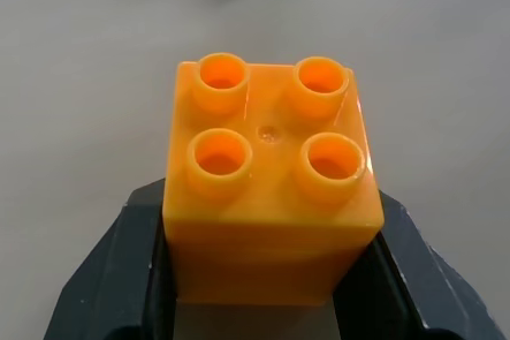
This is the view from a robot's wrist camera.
How broad is the orange cube? Give it in millimetres. Answer in JSON. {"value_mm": 33}
